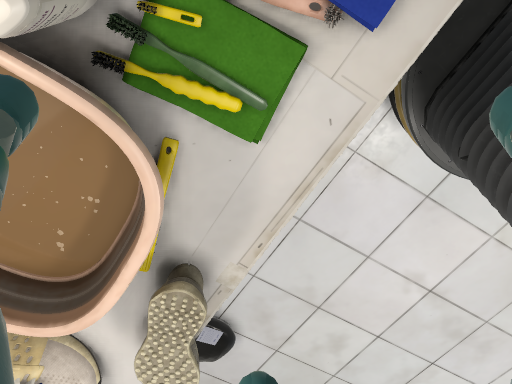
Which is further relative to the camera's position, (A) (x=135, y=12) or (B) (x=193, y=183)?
(B) (x=193, y=183)

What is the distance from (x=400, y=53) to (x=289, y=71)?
12.1 cm

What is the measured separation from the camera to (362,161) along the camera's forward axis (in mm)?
1297

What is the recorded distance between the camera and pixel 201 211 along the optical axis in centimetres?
54.8

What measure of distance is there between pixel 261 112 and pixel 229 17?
106 millimetres

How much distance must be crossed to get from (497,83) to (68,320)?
2.618ft

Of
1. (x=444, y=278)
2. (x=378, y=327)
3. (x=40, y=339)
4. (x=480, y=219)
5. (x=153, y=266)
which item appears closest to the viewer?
(x=153, y=266)

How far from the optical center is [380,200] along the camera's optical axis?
53.82 inches

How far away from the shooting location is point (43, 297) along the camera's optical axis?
0.524 metres

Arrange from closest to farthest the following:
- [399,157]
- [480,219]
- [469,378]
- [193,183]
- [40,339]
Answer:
[193,183], [40,339], [399,157], [480,219], [469,378]

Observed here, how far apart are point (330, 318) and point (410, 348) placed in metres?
0.389

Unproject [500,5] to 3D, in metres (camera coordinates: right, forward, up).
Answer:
(0.501, 0.840, 0.382)

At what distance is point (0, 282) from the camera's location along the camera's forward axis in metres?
0.520

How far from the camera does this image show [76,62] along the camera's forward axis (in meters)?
0.454

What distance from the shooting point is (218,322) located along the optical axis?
1.621 metres

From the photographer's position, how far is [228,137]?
49.4 centimetres

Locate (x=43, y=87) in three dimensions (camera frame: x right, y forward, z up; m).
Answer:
(-0.180, 0.346, 0.088)

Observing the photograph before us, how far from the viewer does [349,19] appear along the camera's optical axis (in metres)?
0.426

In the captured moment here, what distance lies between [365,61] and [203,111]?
18.7 centimetres

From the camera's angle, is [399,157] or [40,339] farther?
[399,157]

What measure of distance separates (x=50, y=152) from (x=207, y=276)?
0.903 feet

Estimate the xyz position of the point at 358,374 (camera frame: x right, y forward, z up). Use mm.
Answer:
(454, 1814, -808)

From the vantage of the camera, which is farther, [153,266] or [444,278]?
[444,278]
